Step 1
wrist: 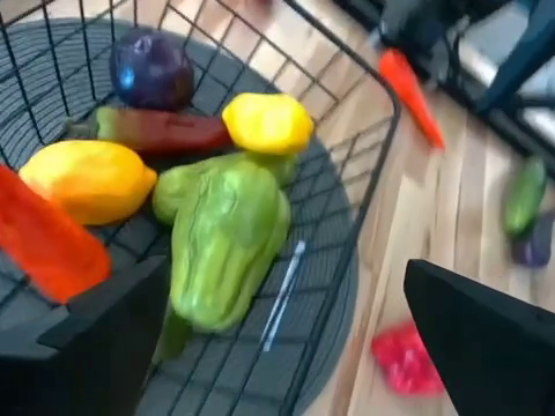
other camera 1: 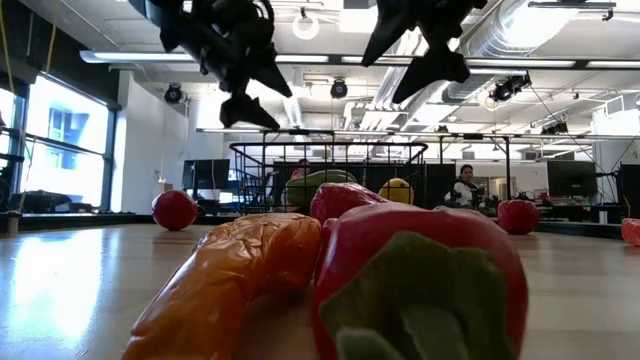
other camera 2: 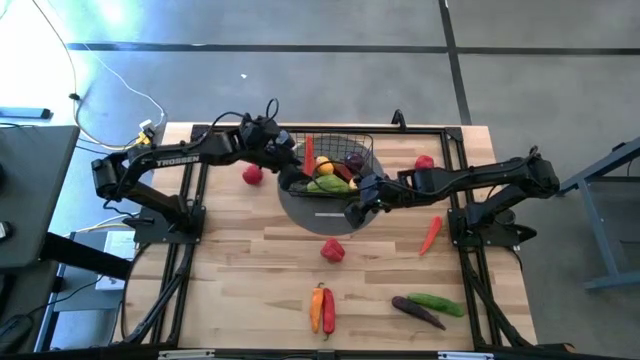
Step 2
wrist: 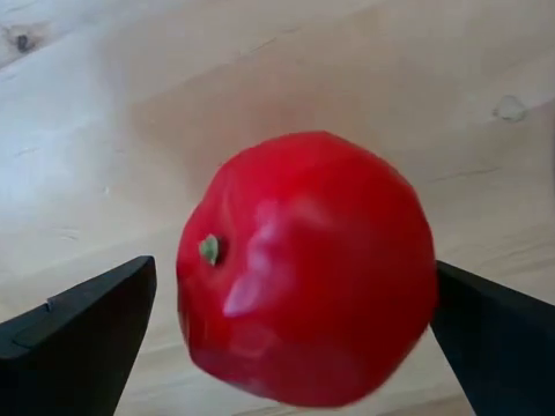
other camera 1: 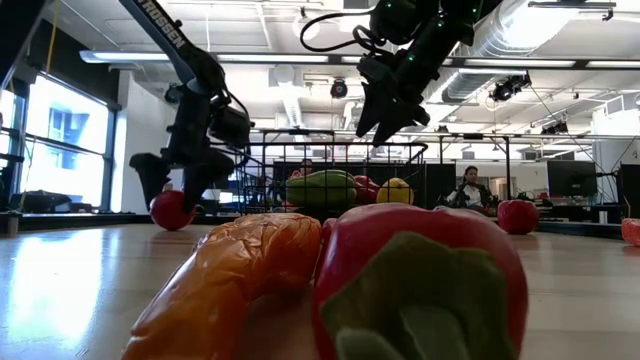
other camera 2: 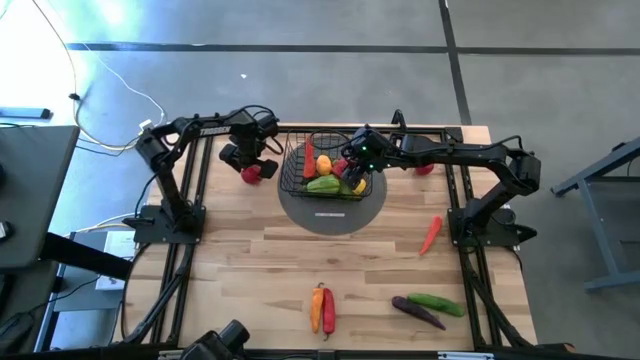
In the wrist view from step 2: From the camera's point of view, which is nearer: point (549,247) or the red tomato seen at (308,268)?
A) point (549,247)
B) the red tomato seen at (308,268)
B)
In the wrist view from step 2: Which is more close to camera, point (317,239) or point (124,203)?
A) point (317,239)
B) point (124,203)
A)
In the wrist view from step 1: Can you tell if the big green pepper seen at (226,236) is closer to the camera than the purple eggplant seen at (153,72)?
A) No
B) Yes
B)
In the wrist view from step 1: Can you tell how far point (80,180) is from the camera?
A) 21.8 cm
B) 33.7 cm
A)
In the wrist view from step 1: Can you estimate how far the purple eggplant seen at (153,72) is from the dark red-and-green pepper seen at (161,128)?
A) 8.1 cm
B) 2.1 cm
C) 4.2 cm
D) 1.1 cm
C)
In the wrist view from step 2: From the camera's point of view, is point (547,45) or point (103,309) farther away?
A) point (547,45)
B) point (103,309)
A)
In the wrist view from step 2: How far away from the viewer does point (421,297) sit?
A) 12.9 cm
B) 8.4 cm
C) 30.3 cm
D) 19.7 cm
B)
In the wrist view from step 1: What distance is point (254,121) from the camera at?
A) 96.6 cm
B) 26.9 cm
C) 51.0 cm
B)
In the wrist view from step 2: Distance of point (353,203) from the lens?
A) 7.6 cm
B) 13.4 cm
A)
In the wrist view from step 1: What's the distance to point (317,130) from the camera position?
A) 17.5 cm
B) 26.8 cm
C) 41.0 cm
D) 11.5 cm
C)
